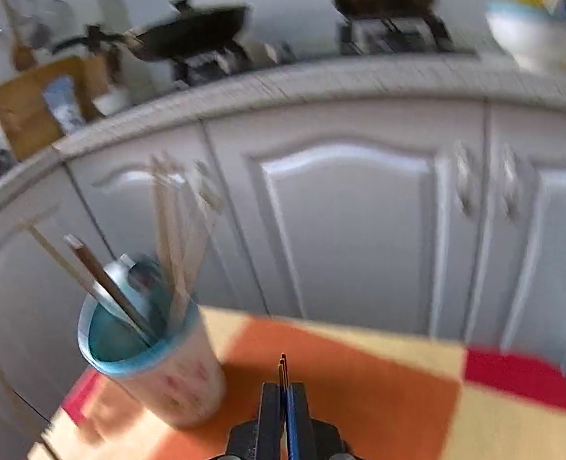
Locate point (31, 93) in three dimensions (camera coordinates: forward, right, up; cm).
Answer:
(85.1, -77.5, 48.6)

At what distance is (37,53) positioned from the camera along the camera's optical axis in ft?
2.86

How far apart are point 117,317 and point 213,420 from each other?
146 mm

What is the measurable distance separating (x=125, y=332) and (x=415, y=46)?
26.03 inches

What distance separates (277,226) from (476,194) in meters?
0.35

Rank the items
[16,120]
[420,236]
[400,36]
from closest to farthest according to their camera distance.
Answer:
[420,236] → [400,36] → [16,120]

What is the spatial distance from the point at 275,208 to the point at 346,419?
1.344 ft

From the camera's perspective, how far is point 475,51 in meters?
0.44

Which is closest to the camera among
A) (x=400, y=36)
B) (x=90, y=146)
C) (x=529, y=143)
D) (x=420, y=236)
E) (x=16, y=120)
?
(x=529, y=143)

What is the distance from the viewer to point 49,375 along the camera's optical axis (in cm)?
69.2

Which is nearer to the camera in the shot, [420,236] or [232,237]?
[420,236]

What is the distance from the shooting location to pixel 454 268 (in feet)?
1.81

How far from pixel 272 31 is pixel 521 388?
3.509 feet

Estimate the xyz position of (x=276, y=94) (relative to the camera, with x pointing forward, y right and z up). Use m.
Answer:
(0.480, -0.008, 0.196)

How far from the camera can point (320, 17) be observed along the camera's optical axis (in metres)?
0.89

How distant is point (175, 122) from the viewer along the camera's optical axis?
0.57m

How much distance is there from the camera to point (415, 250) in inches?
22.28

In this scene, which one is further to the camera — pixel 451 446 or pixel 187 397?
pixel 187 397

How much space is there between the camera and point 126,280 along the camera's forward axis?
32.6cm

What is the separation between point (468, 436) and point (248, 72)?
59.6 cm

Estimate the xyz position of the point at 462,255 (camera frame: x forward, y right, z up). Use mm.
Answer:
(530, 298, -30)

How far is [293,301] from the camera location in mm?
754

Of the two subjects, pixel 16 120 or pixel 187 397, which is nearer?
pixel 187 397
